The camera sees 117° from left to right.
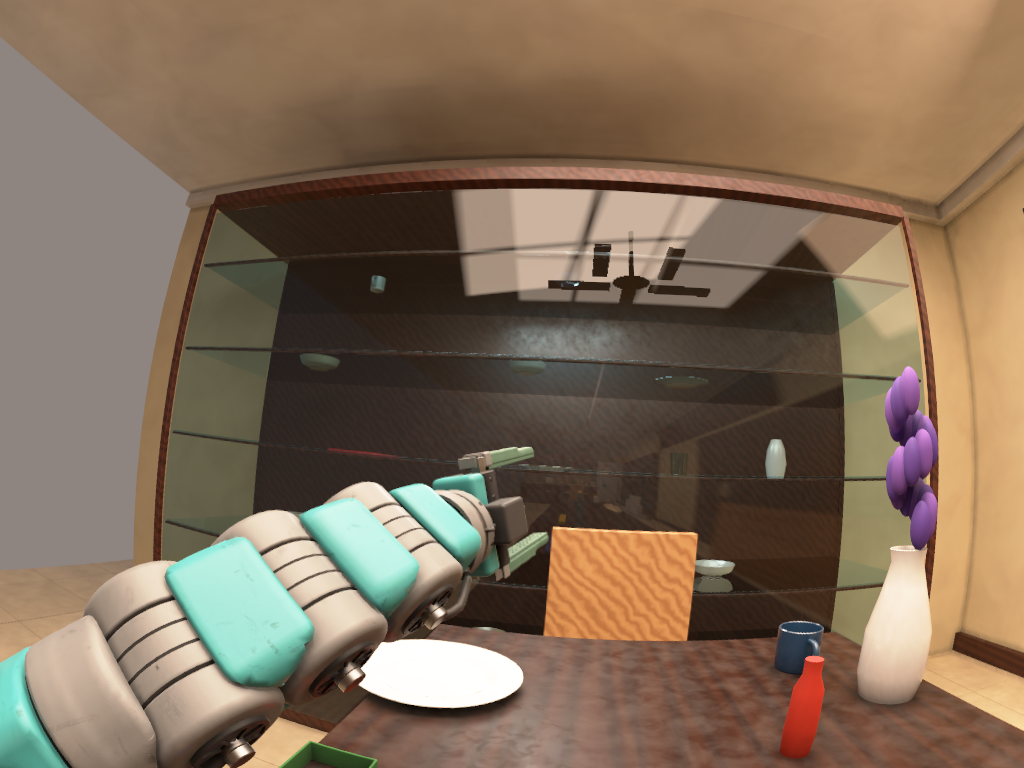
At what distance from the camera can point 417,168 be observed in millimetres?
2905

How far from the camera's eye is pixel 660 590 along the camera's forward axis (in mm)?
1361

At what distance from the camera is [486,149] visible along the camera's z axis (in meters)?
2.774

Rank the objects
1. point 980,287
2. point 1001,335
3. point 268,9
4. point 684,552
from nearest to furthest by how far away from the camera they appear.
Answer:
point 684,552
point 268,9
point 1001,335
point 980,287

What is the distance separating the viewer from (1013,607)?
5.180 feet

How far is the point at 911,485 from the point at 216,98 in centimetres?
330.8

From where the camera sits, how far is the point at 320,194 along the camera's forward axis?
6.529ft

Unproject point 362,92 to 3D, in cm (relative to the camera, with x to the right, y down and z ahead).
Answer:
(-79.3, -154.7, 226.4)

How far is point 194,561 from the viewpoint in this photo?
19.2 centimetres

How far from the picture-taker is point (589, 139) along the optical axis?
259.9 cm

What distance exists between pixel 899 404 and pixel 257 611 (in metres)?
0.811

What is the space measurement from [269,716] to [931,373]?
219.4cm

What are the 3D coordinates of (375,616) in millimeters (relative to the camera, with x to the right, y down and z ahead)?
(-67, 115, 223)

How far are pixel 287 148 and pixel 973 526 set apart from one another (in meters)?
5.000

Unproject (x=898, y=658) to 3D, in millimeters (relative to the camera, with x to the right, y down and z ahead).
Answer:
(561, 399, 495)

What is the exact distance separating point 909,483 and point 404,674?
32.46 inches

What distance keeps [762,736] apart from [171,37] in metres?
3.199

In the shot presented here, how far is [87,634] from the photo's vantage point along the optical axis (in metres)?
0.139

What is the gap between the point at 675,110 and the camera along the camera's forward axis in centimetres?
225.0

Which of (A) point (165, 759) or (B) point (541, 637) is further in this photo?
(B) point (541, 637)

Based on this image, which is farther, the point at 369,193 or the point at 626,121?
the point at 626,121

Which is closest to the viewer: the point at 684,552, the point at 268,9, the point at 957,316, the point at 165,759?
the point at 165,759
